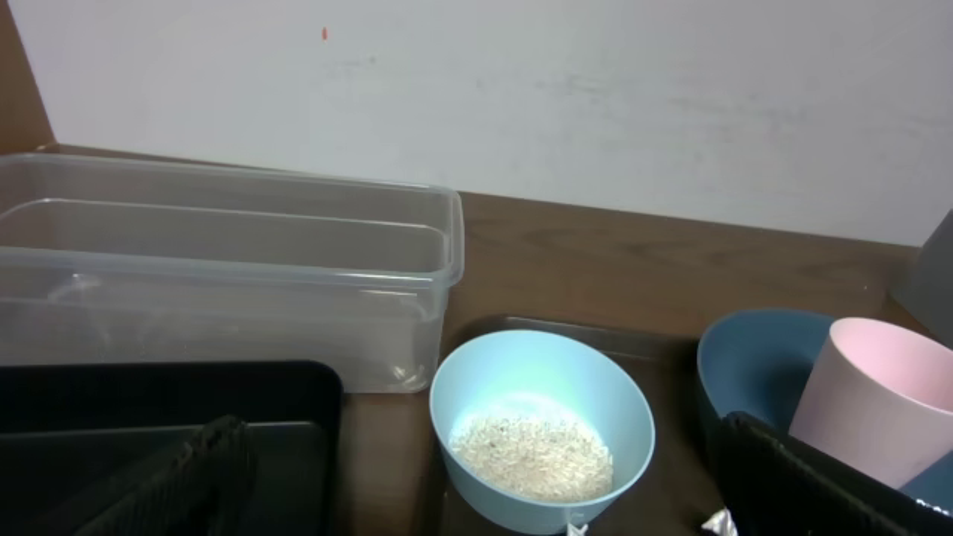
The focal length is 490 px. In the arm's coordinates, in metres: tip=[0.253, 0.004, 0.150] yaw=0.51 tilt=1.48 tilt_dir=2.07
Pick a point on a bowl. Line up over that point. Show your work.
Bowl: at (538, 371)
Going straight down, the gripper lands: below the picture
Error right in the picture: about 0.055 m
Error up in the picture: about 0.168 m
Picture right, in the arm's axes = (cos(yaw), sin(yaw)) = (cos(0.51), sin(0.51)) = (0.873, 0.488)
Picture up, in the arm's axes = (-sin(yaw), cos(yaw)) = (-0.488, 0.873)
Move = error right * picture right + error up * picture up = 0.055 * (0.873, 0.488) + 0.168 * (-0.488, 0.873) = (-0.034, 0.174) m
New position = tip + move = (0.253, 0.004) + (-0.034, 0.174) = (0.219, 0.178) m
Distance to move = sqrt((-0.034)^2 + 0.174^2) = 0.177 m
Lined up already (within 0.02 m)? 0.177 >= 0.02, so no
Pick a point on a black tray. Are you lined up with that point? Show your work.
Black tray: at (91, 416)
Going straight down, the gripper lands: below the picture
Error right in the picture: about -0.193 m
Error up in the picture: about 0.116 m
Picture right, in the arm's axes = (cos(yaw), sin(yaw)) = (cos(0.51), sin(0.51)) = (0.873, 0.488)
Picture up, in the arm's axes = (-sin(yaw), cos(yaw)) = (-0.488, 0.873)
Move = error right * picture right + error up * picture up = -0.193 * (0.873, 0.488) + 0.116 * (-0.488, 0.873) = (-0.225, 0.007) m
New position = tip + move = (0.253, 0.004) + (-0.225, 0.007) = (0.028, 0.011) m
Distance to move = sqrt((-0.225)^2 + 0.007^2) = 0.225 m
Lined up (within 0.02 m)? 0.225 >= 0.02, so no
